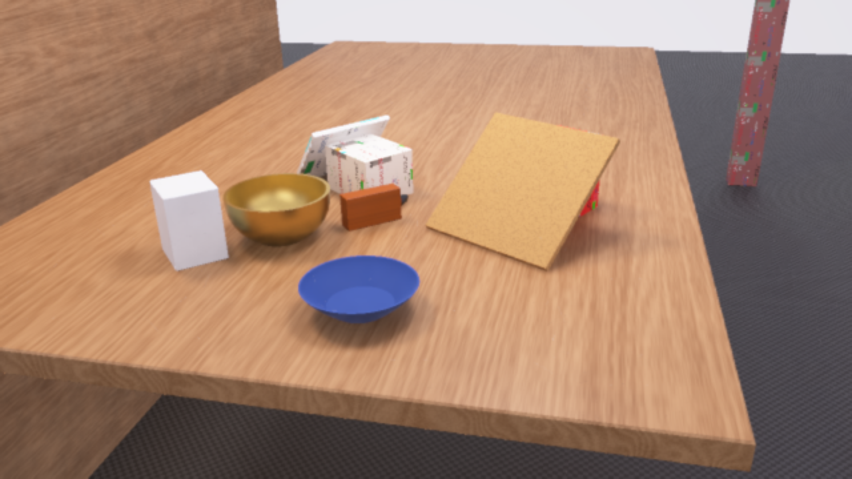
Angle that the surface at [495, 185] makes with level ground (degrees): 39 deg
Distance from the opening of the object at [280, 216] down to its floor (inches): 2 inches
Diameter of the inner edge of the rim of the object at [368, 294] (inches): 5 inches
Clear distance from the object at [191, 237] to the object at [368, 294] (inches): 6 inches
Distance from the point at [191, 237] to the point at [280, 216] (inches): 4 inches
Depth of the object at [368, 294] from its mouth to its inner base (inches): 1 inch
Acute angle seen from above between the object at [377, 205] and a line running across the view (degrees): 29 deg
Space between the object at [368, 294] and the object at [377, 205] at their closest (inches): 5 inches
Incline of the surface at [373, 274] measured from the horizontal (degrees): 42 deg
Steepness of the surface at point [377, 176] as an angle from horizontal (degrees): 90 deg
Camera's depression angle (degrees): 25 deg
